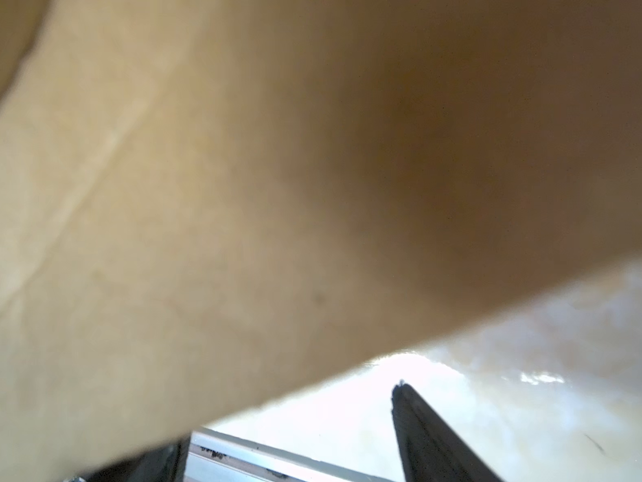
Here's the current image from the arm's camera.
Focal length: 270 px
* **range to the metal rail at (240, 461):** 22.3 cm.
* **the metal rail at (240, 461) lateral position vs fingertips:** 4.1 cm to the left.
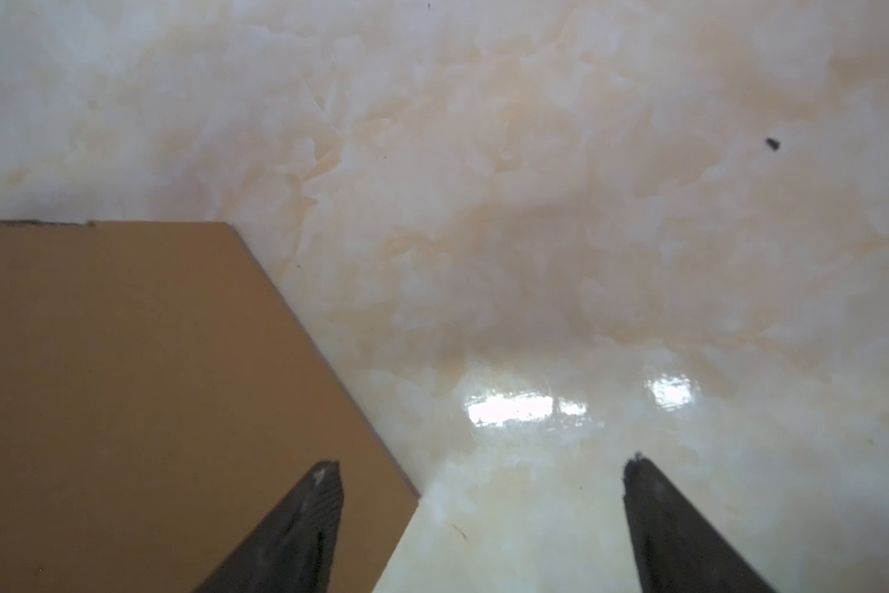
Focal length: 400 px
* **range to the cardboard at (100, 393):** 10.6 cm.
* **the cardboard lateral position vs fingertips:** 10.2 cm to the left.
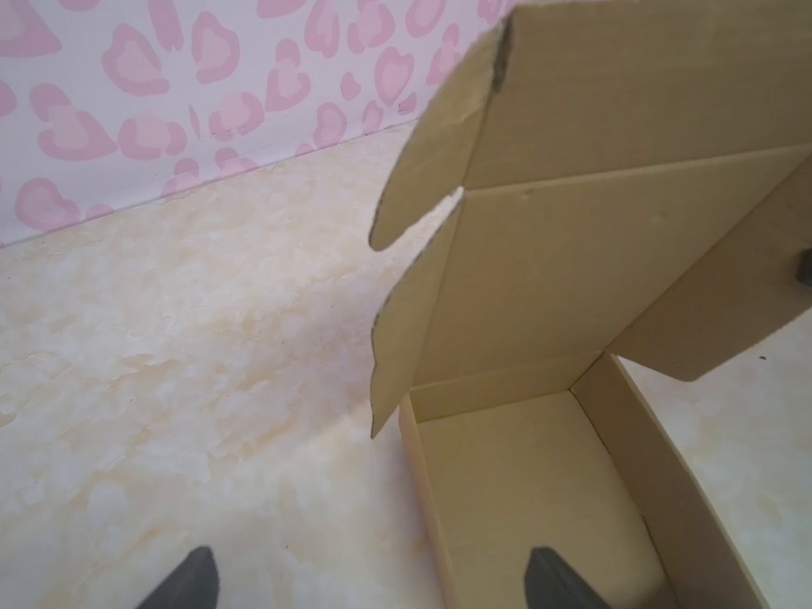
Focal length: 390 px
* **range to the box at (540, 481):** 28.5 cm.
* **the box at (540, 481) lateral position vs fingertips:** 12.3 cm to the right.
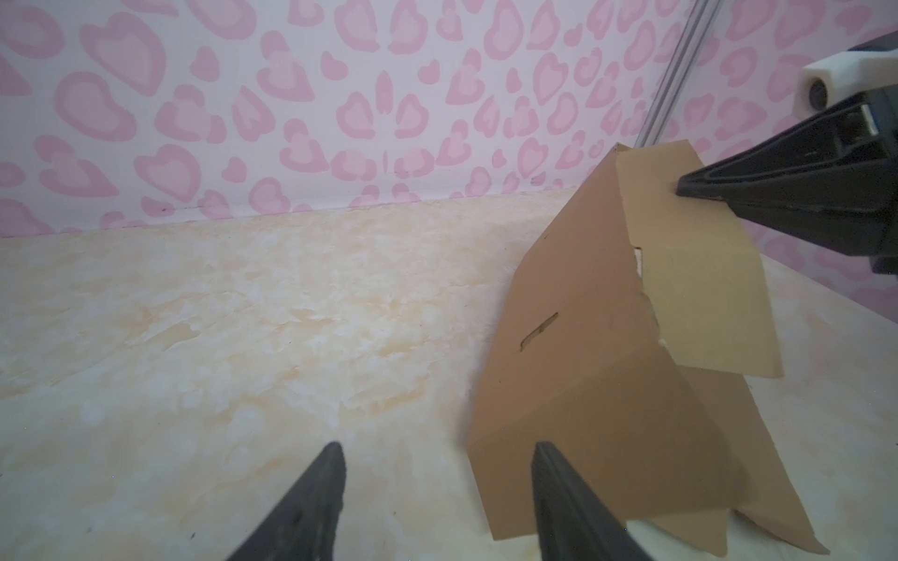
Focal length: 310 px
* **range to the box at (597, 363):** 13.9 cm.
* **the box at (597, 363) lateral position vs fingertips:** 7.0 cm to the right.
